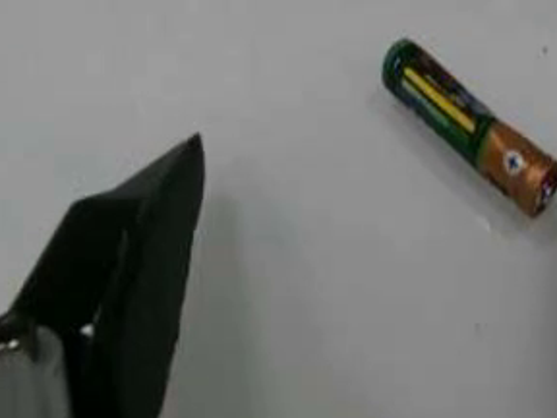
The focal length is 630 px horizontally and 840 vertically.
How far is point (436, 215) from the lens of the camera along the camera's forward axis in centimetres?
12.6

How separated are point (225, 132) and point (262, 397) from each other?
53 millimetres

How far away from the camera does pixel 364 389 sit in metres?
0.109

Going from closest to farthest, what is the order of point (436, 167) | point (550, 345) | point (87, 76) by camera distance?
point (550, 345) < point (436, 167) < point (87, 76)

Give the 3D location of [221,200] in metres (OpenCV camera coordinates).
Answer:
(-0.012, -0.002, 0.136)

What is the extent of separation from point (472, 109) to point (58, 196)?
0.297 ft

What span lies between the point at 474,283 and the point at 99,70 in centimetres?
10.3

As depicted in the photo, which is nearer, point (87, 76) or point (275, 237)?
point (275, 237)

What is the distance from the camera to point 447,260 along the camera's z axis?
0.393 feet

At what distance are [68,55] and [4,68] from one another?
1.7 centimetres

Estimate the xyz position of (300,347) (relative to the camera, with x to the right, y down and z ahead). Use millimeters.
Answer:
(4, 19, 115)

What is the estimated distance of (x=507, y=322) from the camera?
11.1 centimetres

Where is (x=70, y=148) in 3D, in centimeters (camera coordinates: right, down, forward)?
(-4.8, -1.1, 15.0)

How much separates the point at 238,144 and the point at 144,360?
0.054 metres

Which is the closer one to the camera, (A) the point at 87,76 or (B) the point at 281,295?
(B) the point at 281,295

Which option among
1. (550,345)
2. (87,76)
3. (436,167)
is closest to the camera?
(550,345)

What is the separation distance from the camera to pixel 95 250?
100mm

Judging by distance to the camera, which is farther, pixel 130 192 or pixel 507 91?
pixel 507 91

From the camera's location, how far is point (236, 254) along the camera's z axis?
127mm

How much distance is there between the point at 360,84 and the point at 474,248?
4.4 cm

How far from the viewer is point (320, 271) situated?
0.402 feet

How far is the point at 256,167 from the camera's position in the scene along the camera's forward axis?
0.457ft

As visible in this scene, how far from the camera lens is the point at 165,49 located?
165 millimetres
